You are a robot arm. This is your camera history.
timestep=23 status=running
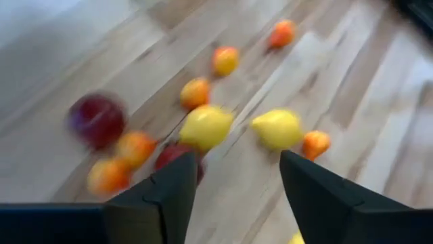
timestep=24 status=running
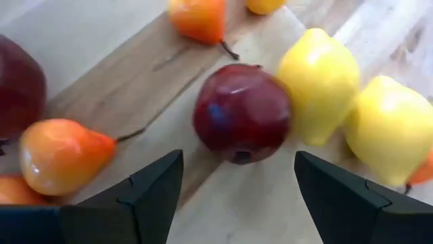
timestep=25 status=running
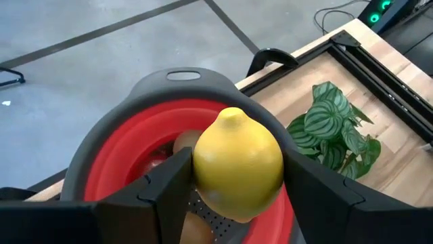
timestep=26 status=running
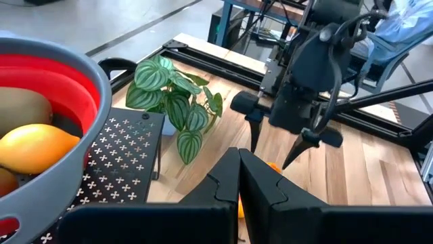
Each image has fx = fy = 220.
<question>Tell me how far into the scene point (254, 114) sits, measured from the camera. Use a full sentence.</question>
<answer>The depth of point (254, 114) is 369 mm.</answer>
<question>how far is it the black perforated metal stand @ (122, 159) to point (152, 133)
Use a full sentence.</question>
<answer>In the real scene, the black perforated metal stand @ (122, 159) and point (152, 133) are separated by 48 mm, point to point.</answer>
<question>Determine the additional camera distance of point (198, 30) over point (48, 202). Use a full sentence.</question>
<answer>Point (198, 30) is farther from the camera than point (48, 202) by 2823 mm.</answer>
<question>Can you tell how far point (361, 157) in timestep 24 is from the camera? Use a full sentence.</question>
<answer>Point (361, 157) in timestep 24 lies at roughly 126 mm from the camera.</answer>
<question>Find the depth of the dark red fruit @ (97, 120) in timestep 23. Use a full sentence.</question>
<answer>The camera is separated from the dark red fruit @ (97, 120) in timestep 23 by 182 mm.</answer>
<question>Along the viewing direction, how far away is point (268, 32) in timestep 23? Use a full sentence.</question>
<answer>Along the camera's viewing axis, point (268, 32) in timestep 23 is 314 mm out.</answer>
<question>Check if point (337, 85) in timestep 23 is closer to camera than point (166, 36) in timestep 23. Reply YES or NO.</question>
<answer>NO</answer>
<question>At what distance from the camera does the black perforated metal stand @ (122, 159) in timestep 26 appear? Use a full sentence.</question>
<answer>The distance from the camera to the black perforated metal stand @ (122, 159) in timestep 26 comes out to 233 mm.</answer>
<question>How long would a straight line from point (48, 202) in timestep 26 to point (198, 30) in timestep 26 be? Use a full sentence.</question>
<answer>A straight line from point (48, 202) in timestep 26 to point (198, 30) in timestep 26 would be 3109 mm long.</answer>
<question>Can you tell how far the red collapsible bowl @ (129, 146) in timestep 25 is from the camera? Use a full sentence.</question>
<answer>The red collapsible bowl @ (129, 146) in timestep 25 has a depth from the camera of 213 mm.</answer>
